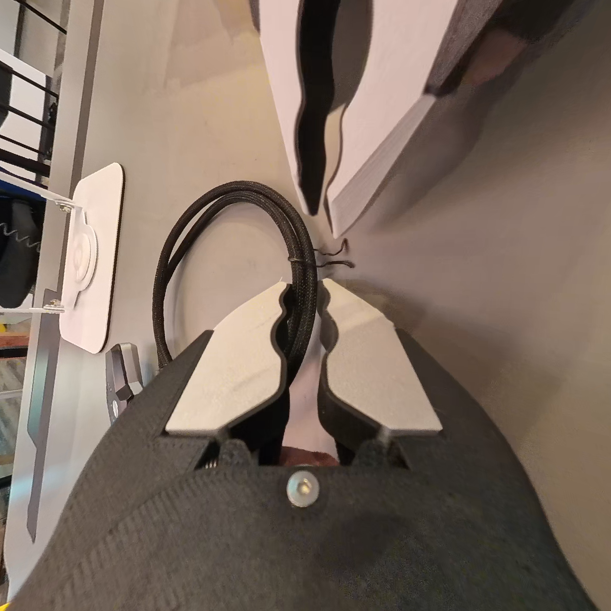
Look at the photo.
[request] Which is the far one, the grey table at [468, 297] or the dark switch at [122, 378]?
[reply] the dark switch
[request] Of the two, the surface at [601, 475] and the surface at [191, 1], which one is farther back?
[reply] the surface at [191, 1]
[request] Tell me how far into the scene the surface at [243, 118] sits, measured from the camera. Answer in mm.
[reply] 193mm
